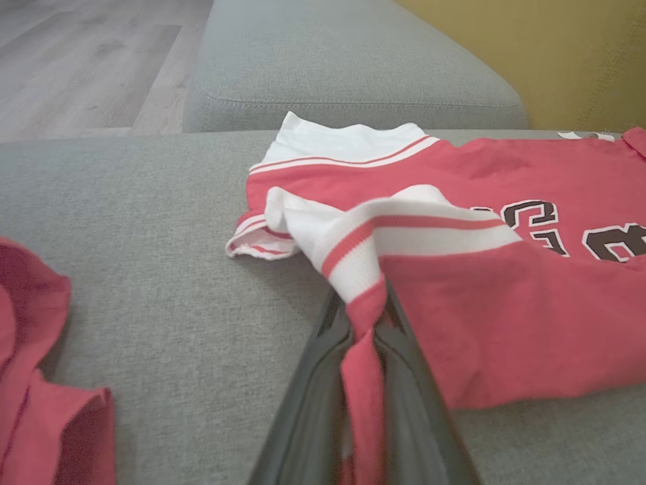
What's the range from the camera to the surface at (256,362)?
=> 14.2 cm.
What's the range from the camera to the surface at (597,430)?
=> 11.9 cm.
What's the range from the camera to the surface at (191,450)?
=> 11.9 cm.
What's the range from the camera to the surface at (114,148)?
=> 29.0 cm.
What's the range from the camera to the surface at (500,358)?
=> 12.4 cm.
